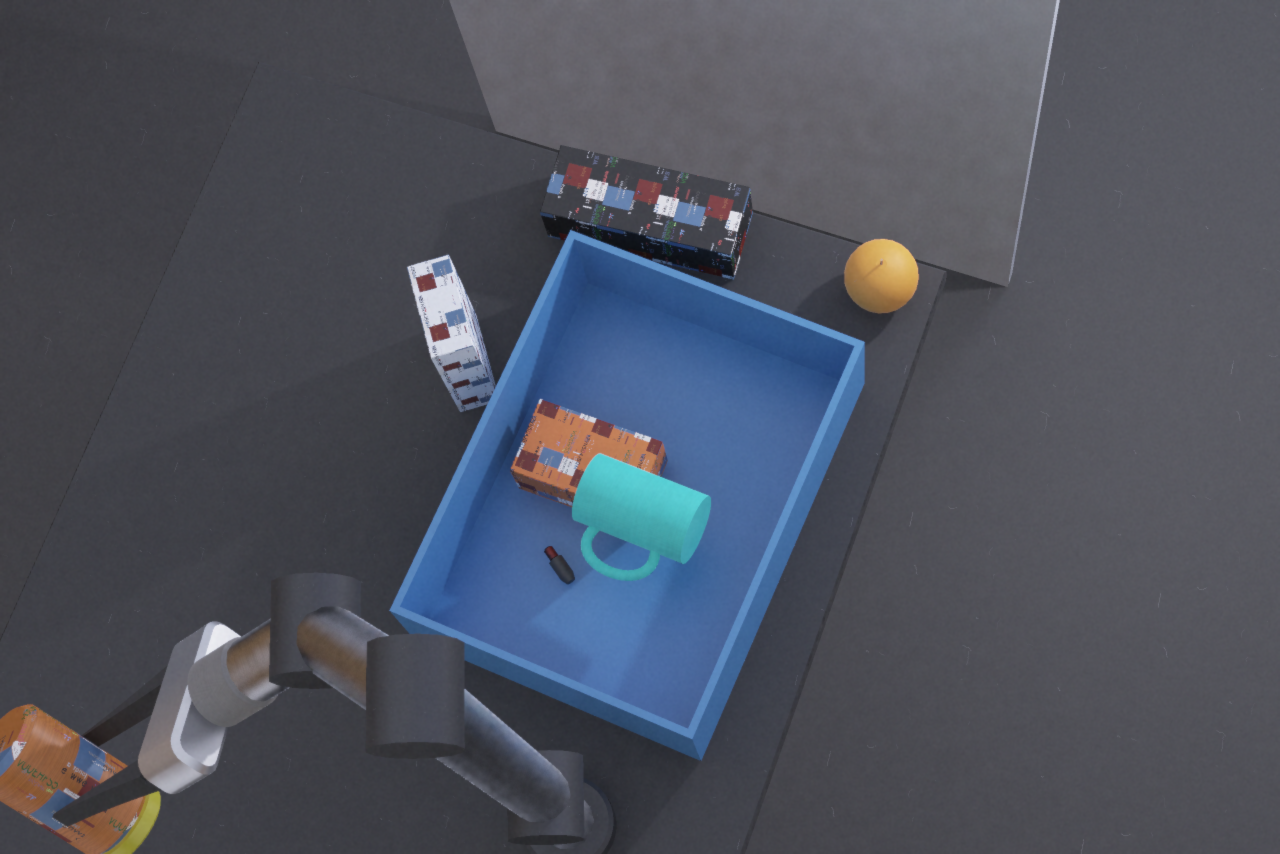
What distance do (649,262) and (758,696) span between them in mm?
420

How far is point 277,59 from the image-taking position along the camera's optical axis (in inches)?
133.96

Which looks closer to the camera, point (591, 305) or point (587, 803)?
point (587, 803)

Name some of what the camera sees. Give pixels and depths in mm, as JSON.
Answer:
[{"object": "jar", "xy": [62, 776], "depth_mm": 1775}, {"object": "plug", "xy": [559, 565], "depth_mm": 2190}]

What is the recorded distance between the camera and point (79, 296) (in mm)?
3317

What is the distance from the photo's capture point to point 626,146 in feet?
10.531

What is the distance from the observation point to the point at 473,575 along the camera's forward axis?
2209 mm

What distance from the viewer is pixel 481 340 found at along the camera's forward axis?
225.6 centimetres

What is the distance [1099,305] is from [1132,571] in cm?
37.8

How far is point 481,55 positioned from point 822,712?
988mm

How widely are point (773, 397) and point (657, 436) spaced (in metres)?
0.119

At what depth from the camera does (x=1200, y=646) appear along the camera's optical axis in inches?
118.88

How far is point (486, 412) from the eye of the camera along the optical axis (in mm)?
2134

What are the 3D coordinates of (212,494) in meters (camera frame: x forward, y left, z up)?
(2.261, 0.420, -0.066)

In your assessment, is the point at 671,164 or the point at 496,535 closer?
the point at 496,535

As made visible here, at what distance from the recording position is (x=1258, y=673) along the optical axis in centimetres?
300.2

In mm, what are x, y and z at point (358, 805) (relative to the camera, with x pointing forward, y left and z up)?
(2156, 264, -355)

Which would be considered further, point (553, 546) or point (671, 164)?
point (671, 164)
